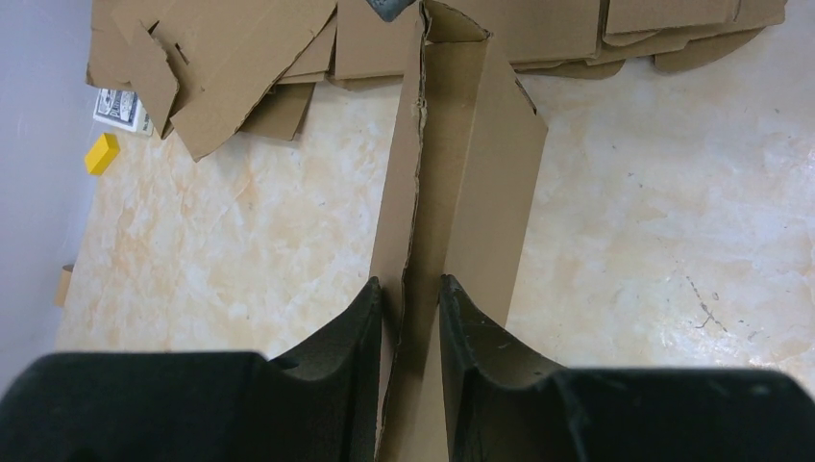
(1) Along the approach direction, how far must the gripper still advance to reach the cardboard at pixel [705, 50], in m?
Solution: 0.129 m
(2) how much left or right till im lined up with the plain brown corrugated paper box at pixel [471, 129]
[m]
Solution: 0.020 m right
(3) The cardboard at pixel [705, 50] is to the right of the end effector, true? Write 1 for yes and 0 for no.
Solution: 1
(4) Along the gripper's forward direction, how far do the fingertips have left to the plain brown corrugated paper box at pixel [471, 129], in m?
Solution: 0.039 m
